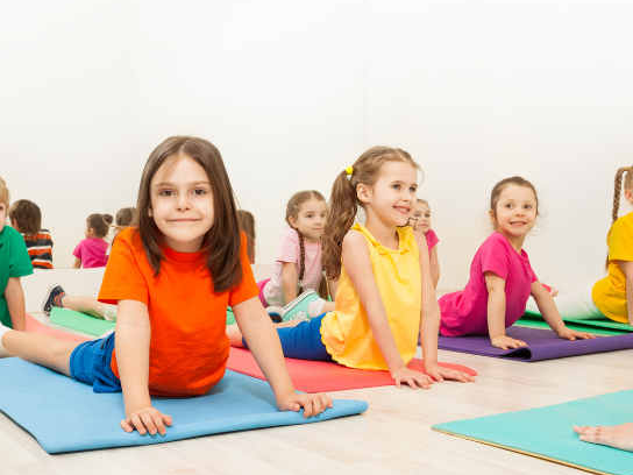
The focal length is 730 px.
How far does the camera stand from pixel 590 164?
575 cm

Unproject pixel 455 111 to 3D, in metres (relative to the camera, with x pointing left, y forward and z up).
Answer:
(-1.23, 6.61, 1.12)

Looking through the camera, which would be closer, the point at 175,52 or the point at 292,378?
the point at 292,378

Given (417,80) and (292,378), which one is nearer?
(292,378)

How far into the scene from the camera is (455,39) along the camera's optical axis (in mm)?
6602

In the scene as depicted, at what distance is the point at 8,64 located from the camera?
523cm

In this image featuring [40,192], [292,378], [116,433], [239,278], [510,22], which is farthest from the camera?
[510,22]

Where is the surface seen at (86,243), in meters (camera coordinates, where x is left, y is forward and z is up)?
(1.70, 5.32, -0.05)

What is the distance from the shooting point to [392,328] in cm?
257

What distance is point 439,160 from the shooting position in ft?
22.0

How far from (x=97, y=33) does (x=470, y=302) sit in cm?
372

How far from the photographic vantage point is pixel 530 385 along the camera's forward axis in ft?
7.45

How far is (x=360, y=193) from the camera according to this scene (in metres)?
2.60

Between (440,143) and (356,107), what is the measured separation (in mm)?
866

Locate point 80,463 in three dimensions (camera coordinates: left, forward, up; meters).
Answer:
(0.47, 1.41, -0.45)

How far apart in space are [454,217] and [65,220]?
3.39 meters

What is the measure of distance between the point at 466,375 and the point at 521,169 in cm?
428

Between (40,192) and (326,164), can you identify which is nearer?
(40,192)

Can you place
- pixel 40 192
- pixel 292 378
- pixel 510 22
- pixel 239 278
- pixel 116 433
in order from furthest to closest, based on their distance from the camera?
pixel 510 22
pixel 40 192
pixel 292 378
pixel 239 278
pixel 116 433

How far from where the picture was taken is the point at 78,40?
545 centimetres

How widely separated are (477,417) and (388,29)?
18.4 feet

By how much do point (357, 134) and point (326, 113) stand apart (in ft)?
1.33

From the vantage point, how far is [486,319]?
10.9ft
